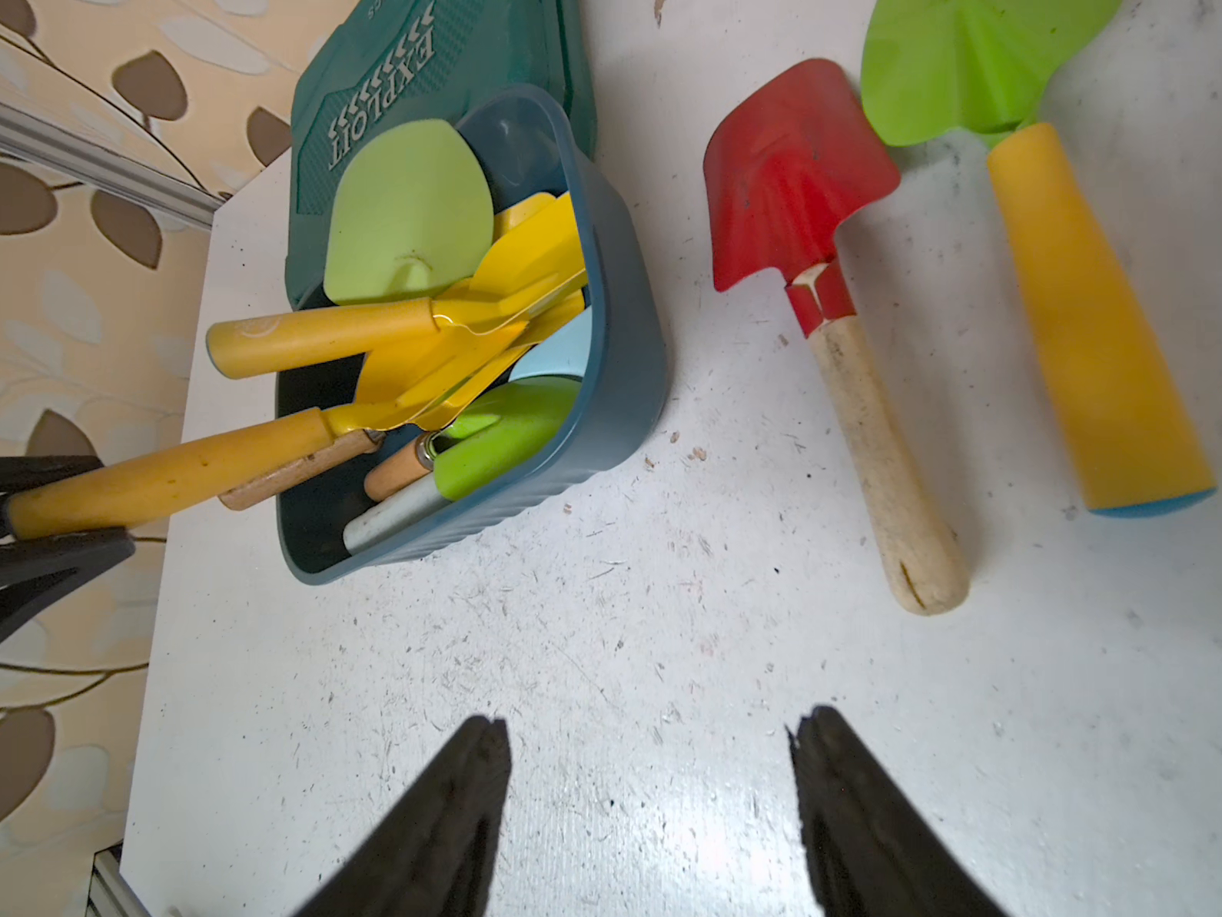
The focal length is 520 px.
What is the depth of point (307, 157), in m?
0.36
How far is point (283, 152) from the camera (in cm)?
58.6
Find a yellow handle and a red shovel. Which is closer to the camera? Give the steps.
Yellow handle: at (1088, 320), depth ≈ 13.5 cm
Red shovel: at (791, 174), depth ≈ 18.5 cm
Compare the depths: 13.5 < 18.5
Closer: yellow handle
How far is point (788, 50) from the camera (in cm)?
22.2
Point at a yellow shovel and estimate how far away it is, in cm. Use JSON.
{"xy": [168, 480], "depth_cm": 20.0}
